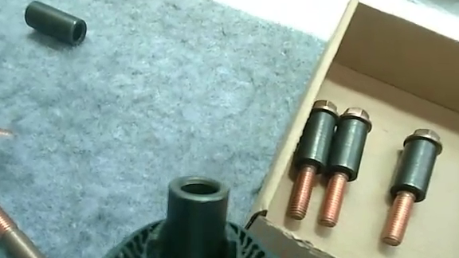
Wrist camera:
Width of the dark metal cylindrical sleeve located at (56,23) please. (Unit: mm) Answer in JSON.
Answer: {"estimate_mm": 17}
